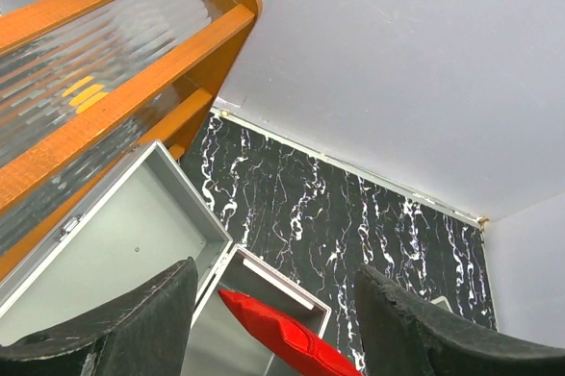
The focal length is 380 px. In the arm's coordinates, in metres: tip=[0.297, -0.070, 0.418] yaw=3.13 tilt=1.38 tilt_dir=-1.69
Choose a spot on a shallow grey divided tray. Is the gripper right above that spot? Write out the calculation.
Shallow grey divided tray: at (144, 220)
Where the gripper would land: (117, 370)
Error right in the image ≈ -0.018 m, after correcting for the viewing angle (in raw pixels, the point is right of the landing spot)
Error up in the image ≈ 0.141 m
Image right, in the arm's axes = (cos(yaw), sin(yaw)) = (cos(3.13), sin(3.13)) = (-1.000, 0.012)
Image up, in the arm's axes = (-sin(yaw), cos(yaw)) = (-0.012, -1.000)
Move = error right × image right + error up × image up = -0.018 × (-1.000, 0.012) + 0.141 × (-0.012, -1.000) = (0.016, -0.141) m
Target = tip + move = (0.297, -0.070) + (0.016, -0.141) = (0.313, -0.211) m
Distance to move = √(0.016² + (-0.141)²) = 0.142 m
Lined up (within 0.02 m)? 0.142 ≥ 0.02, so no
